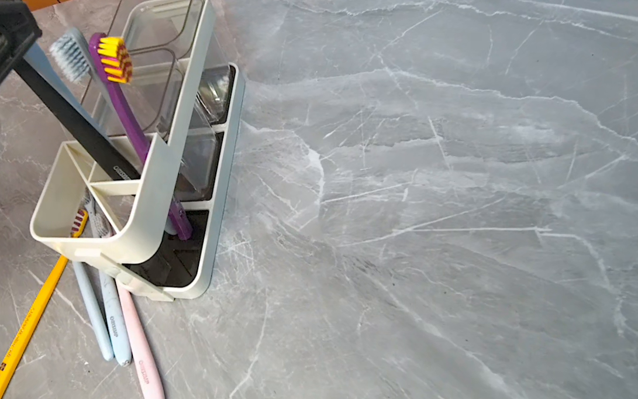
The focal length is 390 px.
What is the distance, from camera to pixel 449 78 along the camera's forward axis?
366 millimetres

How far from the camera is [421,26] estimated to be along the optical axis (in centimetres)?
40.0

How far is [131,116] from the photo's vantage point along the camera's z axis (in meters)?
0.214

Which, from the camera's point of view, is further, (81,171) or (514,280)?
(514,280)

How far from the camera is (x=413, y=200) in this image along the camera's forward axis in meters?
0.319

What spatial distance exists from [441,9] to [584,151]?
179 millimetres

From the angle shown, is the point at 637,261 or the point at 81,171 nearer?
the point at 81,171

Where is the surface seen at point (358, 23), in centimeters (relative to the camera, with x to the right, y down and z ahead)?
(3.6, -16.8, 41.8)

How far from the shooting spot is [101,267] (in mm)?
244

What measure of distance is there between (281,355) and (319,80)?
9.52 inches

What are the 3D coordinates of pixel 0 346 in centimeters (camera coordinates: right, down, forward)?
(-29.5, 12.7, 31.8)

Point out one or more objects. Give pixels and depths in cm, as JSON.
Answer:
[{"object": "yellow pencil", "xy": [29, 327], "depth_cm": 31.5}, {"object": "purple toothbrush", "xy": [119, 96], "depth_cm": 19.9}, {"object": "black toothbrush", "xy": [69, 116], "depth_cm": 20.3}, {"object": "toothbrush holder", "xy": [159, 182], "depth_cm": 24.1}]

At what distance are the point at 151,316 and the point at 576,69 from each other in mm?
388

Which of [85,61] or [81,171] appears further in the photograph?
[81,171]

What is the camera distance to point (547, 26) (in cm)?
37.3

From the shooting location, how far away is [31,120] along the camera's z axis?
1.492ft

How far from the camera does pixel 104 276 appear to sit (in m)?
0.325

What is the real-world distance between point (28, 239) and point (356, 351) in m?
0.348
